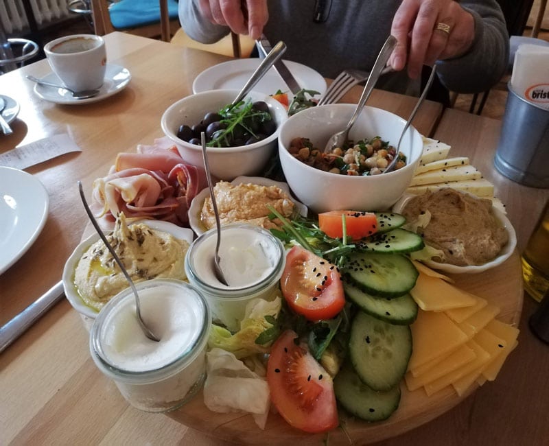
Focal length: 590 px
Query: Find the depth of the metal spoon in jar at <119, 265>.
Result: 15.8 in
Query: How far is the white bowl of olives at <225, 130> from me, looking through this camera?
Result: 22.5 in
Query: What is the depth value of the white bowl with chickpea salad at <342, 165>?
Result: 21.9 in
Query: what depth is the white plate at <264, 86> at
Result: 31.0 in
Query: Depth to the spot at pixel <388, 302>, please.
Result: 18.0 in
